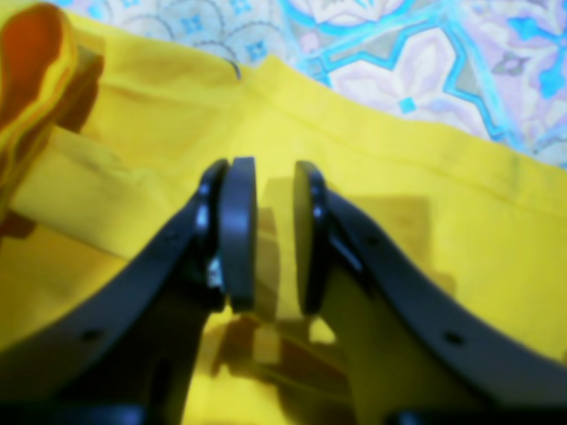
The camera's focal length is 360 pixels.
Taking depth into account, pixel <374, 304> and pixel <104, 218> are 12.1 centimetres apart.
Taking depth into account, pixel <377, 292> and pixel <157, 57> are 17.3 centimetres apart.
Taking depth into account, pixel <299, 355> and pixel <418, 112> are 13.2 centimetres apart.
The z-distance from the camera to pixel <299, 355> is 15.0 centimetres.
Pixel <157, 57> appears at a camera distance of 18.4 centimetres.
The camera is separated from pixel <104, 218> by 14.7 centimetres.
